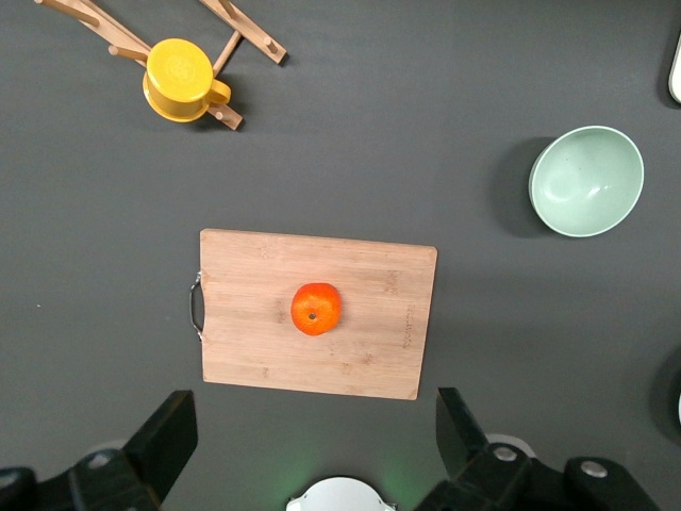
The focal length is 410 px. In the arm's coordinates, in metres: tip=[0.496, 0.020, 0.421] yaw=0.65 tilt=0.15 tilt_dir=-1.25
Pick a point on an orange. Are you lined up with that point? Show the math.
Orange: pixel (315, 306)
Where the gripper would land: (350, 235)
Offset right in the image ≈ -0.046 m
Offset up in the image ≈ -0.083 m
Image right, in the arm's axes = (cos(yaw), sin(yaw)) = (cos(0.65), sin(0.65)) = (0.796, 0.605)
Image up, in the arm's axes = (-sin(yaw), cos(yaw)) = (-0.605, 0.796)
Move = offset right × image right + offset up × image up = -0.046 × (0.796, 0.605) + (-0.083) × (-0.605, 0.796) = (0.014, -0.094) m
New position = tip + move = (0.496, 0.020) + (0.014, -0.094) = (0.510, -0.074) m
Distance to move = √(0.014² + (-0.094)²) = 0.095 m
Lined up (within 0.02 m)? 0.095 ≥ 0.02, so no
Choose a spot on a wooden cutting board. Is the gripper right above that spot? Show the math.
Wooden cutting board: pixel (253, 272)
Where the gripper would land: (350, 235)
Offset right in the image ≈ -0.139 m
Offset up in the image ≈ -0.051 m
Image right, in the arm's axes = (cos(yaw), sin(yaw)) = (cos(0.65), sin(0.65)) = (0.796, 0.605)
Image up, in the arm's axes = (-sin(yaw), cos(yaw)) = (-0.605, 0.796)
Move = offset right × image right + offset up × image up = -0.139 × (0.796, 0.605) + (-0.051) × (-0.605, 0.796) = (-0.080, -0.125) m
New position = tip + move = (0.496, 0.020) + (-0.080, -0.125) = (0.416, -0.105) m
Distance to move = √((-0.080)² + (-0.125)²) = 0.148 m
Lined up (within 0.02 m)? 0.148 ≥ 0.02, so no
